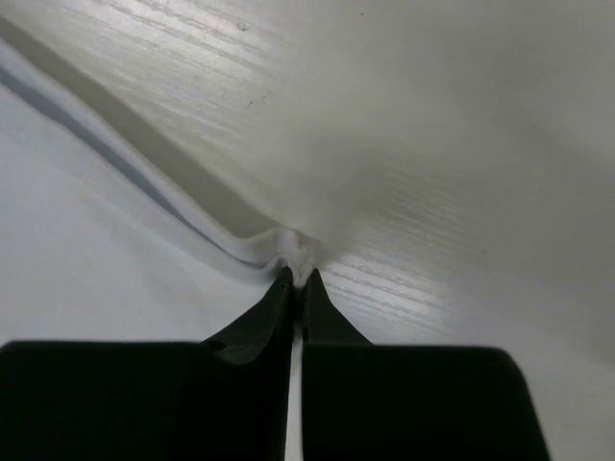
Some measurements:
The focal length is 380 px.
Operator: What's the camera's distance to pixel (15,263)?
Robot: 14.9 centimetres
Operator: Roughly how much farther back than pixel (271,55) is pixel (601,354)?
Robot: 5.6 centimetres
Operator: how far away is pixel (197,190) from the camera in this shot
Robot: 13.8 centimetres
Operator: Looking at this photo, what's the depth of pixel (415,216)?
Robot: 14.2 centimetres
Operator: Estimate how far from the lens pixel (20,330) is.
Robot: 16.2 centimetres
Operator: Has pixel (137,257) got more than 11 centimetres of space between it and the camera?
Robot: Yes
